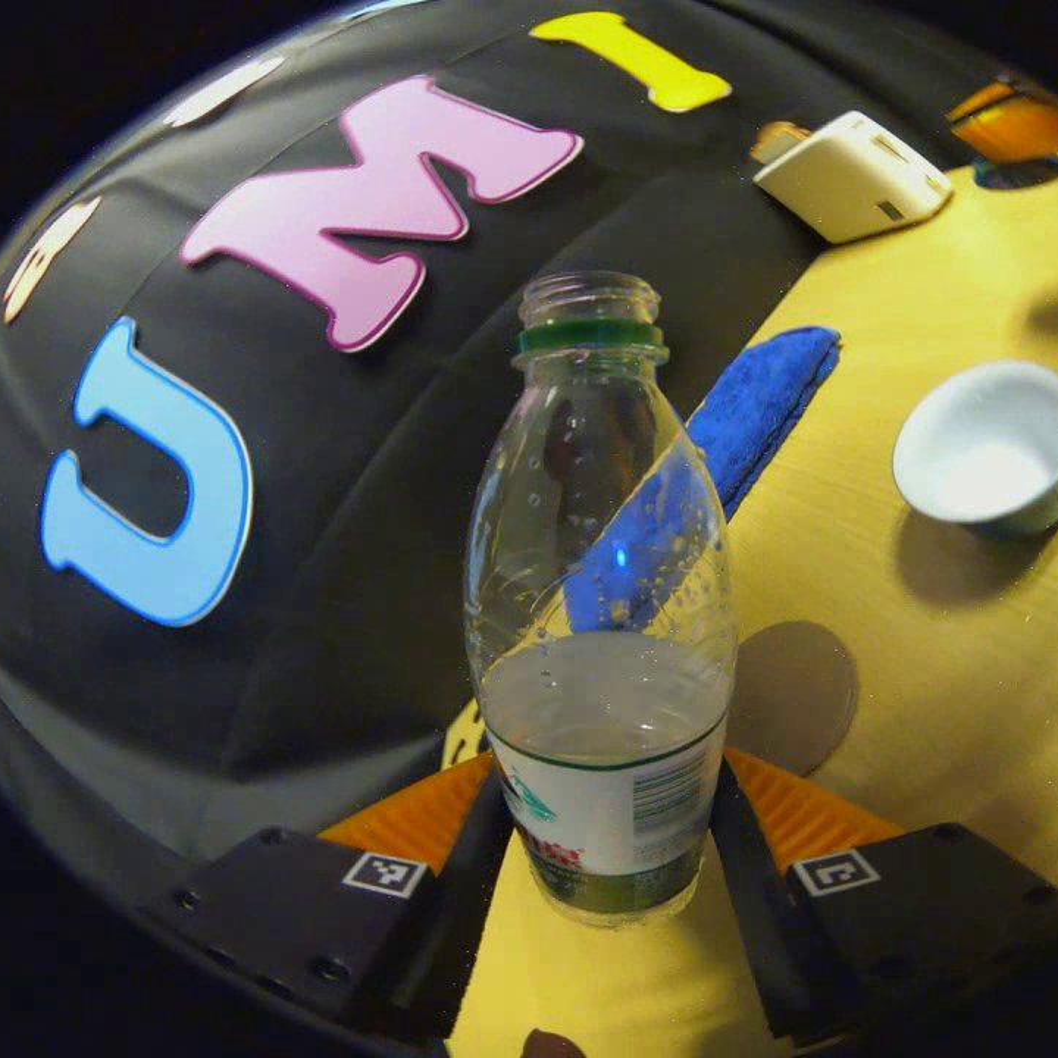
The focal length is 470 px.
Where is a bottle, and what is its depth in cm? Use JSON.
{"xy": [601, 607], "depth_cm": 8.3}
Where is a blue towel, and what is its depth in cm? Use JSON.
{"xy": [634, 560], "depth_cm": 8.4}
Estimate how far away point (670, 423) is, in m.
0.089
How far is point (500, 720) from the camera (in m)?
0.091
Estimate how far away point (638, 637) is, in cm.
8.5
